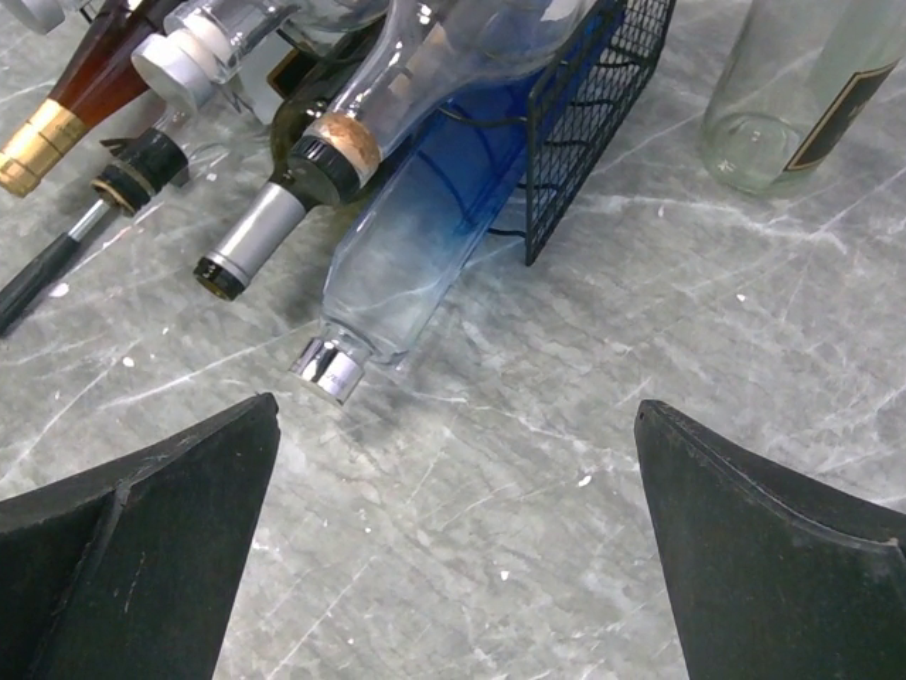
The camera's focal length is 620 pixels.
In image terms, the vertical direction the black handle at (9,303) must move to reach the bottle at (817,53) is up.
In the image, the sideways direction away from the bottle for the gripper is left.
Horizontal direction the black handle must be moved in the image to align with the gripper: right.
